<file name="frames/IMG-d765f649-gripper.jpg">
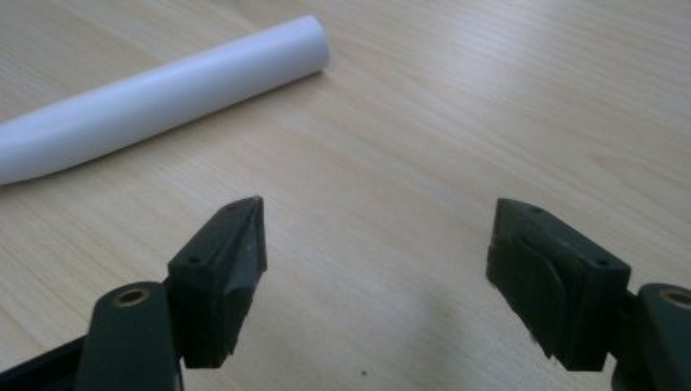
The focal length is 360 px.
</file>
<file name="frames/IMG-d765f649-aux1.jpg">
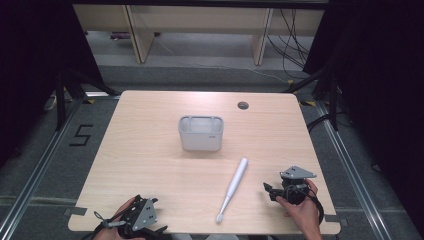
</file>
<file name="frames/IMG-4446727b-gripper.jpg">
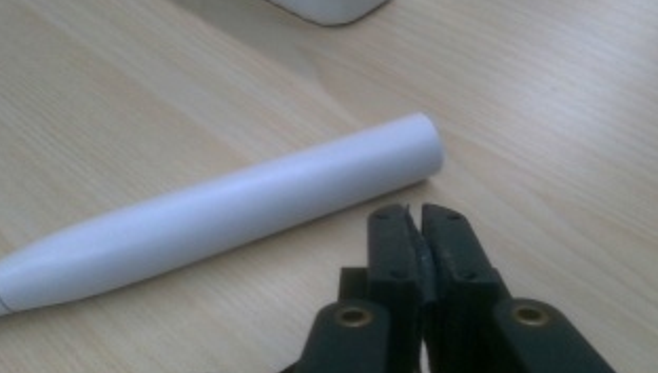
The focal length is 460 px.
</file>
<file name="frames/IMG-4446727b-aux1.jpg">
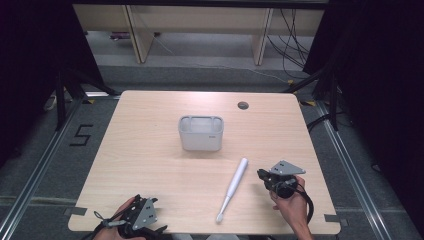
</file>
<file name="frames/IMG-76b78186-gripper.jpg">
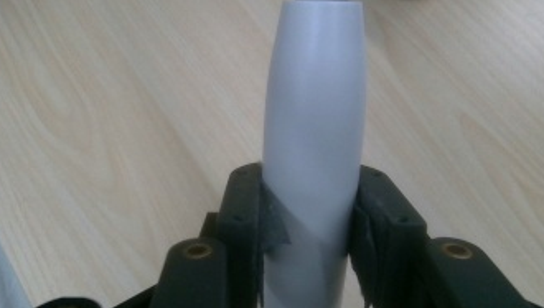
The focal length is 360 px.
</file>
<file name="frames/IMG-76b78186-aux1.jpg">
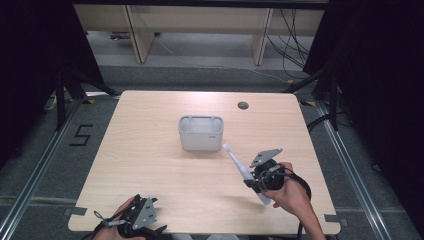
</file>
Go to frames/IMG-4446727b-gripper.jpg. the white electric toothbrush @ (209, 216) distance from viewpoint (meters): 0.155
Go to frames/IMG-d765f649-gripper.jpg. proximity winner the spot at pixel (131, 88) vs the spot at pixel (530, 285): spot at pixel (530, 285)
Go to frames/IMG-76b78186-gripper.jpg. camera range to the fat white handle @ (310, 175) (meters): 0.083
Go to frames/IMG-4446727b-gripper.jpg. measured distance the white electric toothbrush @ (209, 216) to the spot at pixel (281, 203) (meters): 0.024
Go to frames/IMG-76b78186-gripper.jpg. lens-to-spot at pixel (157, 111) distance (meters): 0.214
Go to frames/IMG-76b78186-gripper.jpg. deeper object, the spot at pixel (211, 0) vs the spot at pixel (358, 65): spot at pixel (211, 0)
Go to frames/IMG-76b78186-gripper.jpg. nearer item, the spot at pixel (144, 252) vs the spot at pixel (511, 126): spot at pixel (144, 252)
